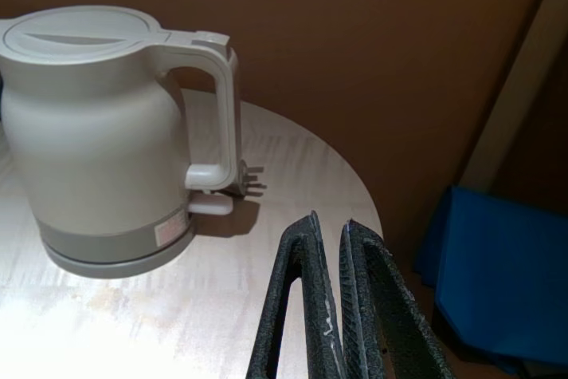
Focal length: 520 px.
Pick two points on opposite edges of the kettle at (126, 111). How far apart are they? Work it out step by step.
Real span ≈ 20.0 cm
Edges: (87, 6), (178, 253)
Span in the image = √((178 - 87)² + (253 - 6)²) = 263 px
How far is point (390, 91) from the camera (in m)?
0.715
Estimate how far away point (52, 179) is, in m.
0.368
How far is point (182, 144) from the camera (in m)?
0.397
